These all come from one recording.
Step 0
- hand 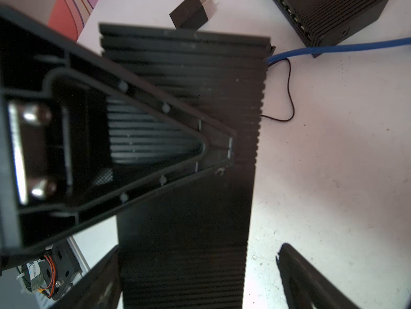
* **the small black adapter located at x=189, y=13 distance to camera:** 0.256 metres
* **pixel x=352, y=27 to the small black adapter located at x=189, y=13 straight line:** 0.202 metres
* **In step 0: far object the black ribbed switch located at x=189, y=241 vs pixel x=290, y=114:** pixel x=290, y=114
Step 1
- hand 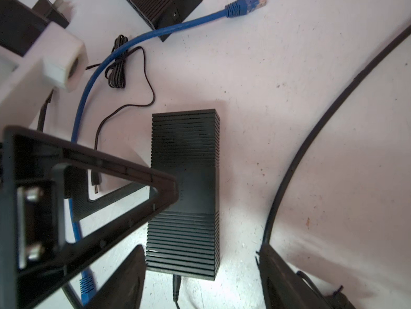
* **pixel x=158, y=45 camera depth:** 0.217 metres
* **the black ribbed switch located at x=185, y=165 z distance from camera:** 0.165 metres
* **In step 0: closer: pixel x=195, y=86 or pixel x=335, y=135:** pixel x=195, y=86
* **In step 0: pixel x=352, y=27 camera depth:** 0.188 metres
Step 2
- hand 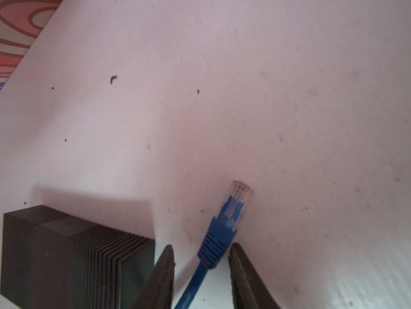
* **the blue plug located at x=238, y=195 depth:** 0.091 metres
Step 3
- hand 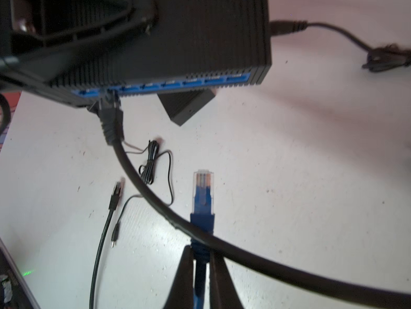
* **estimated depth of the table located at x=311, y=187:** 0.198 metres
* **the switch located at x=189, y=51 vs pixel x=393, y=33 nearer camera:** the switch located at x=189, y=51
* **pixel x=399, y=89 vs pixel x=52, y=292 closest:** pixel x=399, y=89
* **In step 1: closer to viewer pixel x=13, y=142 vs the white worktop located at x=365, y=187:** pixel x=13, y=142
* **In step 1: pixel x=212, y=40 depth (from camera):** 0.202 metres
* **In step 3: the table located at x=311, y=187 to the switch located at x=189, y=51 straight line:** 0.182 metres
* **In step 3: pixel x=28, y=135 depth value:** 0.406 metres
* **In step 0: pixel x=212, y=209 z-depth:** 0.080 metres
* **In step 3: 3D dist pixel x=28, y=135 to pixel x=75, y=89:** 0.448 metres
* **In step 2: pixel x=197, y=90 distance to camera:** 0.109 metres
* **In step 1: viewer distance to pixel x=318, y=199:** 0.161 metres
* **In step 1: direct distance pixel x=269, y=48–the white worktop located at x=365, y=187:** 0.151 metres
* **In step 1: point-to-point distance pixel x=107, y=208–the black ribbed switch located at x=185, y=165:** 0.117 metres
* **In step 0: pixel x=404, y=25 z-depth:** 0.185 metres
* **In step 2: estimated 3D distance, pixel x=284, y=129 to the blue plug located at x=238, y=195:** 0.039 metres
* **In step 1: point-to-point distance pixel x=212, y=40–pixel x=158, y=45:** 0.069 metres
